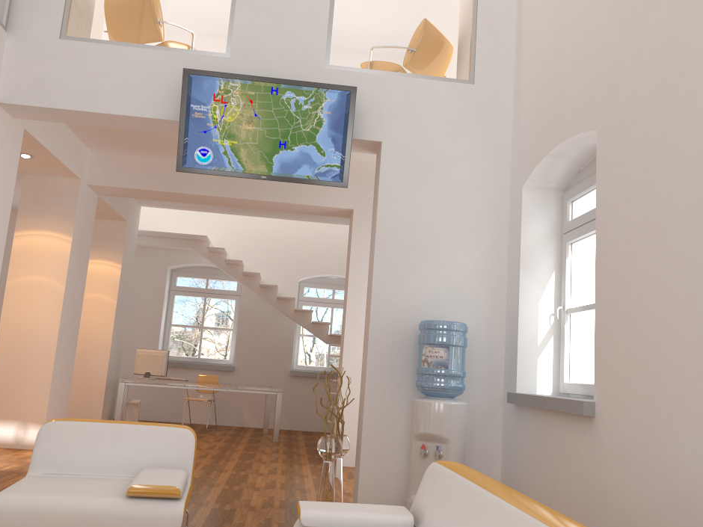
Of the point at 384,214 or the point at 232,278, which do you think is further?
the point at 232,278

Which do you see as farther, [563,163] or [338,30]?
[338,30]

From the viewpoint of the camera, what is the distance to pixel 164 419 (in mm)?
11191

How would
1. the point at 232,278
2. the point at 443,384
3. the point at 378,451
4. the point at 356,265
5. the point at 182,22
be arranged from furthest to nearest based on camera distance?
the point at 232,278, the point at 356,265, the point at 182,22, the point at 378,451, the point at 443,384

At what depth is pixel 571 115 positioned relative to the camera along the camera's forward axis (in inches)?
175

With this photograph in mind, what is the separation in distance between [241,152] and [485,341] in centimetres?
250

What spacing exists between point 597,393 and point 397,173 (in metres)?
2.55

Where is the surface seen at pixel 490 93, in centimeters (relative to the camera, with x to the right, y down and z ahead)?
(120, -148, 574)

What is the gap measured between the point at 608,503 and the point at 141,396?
9182mm

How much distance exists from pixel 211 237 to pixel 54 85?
21.1ft

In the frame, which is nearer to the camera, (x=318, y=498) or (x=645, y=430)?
(x=645, y=430)

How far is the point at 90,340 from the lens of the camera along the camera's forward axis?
30.9 ft

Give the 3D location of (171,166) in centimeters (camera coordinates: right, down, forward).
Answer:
(-214, -116, 787)

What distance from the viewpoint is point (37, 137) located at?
6.23m

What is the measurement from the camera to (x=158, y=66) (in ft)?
18.0

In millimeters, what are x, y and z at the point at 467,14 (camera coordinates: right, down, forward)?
(1031, -2208, 5862)

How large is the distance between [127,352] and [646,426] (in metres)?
9.67

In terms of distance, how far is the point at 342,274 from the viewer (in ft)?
38.9

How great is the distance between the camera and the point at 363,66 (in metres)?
5.69

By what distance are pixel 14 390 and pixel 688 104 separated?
6907 mm

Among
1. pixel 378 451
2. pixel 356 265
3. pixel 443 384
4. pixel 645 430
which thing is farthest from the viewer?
pixel 356 265

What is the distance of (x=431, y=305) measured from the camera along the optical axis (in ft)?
17.7

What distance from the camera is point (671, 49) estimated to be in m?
3.26
